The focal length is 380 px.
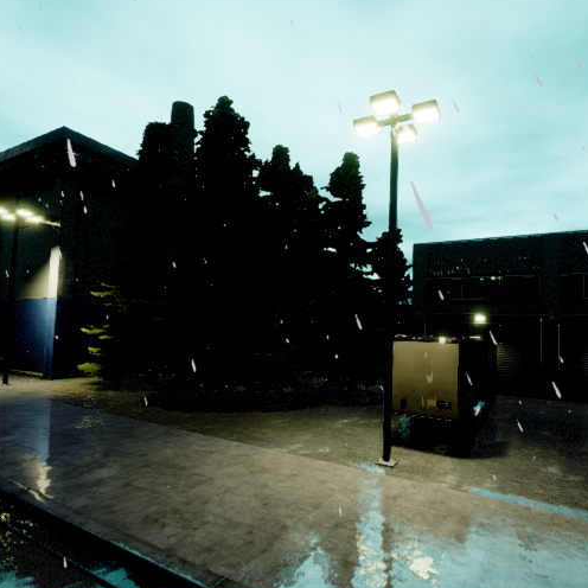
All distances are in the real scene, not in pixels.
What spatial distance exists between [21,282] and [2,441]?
21241mm

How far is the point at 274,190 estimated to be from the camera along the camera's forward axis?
20.2 metres

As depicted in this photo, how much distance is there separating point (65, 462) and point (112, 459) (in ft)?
3.36

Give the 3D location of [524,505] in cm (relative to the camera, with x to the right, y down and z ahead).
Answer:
(507, 464, 773)

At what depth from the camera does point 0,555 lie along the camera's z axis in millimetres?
6200

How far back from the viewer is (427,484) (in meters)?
8.46

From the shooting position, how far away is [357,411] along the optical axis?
670 inches

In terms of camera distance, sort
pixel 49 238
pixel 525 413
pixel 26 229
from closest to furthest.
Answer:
1. pixel 525 413
2. pixel 49 238
3. pixel 26 229

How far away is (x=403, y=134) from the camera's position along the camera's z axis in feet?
38.7

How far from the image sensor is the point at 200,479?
866cm

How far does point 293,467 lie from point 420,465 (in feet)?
11.9

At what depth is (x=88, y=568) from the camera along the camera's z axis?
226 inches

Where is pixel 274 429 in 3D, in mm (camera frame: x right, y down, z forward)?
(-658, 4994, 13690)

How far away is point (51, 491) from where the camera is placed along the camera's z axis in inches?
315

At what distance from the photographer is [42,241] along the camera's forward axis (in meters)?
27.8

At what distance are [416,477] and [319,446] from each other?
340 cm

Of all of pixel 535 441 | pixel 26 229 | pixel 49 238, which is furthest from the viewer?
pixel 26 229

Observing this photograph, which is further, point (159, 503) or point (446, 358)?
point (446, 358)

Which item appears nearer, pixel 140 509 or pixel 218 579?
pixel 218 579

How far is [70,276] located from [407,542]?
2635cm

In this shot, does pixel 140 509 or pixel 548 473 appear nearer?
pixel 140 509

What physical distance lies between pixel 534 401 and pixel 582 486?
14001mm

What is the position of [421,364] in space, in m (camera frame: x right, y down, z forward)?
(4.06, 2.24, 11.59)
